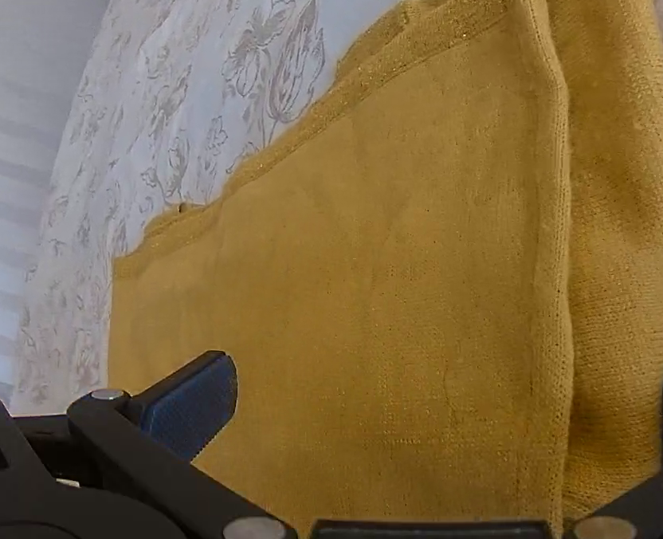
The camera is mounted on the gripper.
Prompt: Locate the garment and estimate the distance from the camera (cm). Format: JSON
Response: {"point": [411, 240], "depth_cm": 17}

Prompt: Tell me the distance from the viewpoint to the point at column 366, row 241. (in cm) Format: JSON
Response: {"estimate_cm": 19}

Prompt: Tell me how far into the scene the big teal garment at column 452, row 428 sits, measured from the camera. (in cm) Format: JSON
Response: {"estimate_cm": null}

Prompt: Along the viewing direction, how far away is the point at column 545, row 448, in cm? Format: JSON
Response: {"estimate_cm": 11}

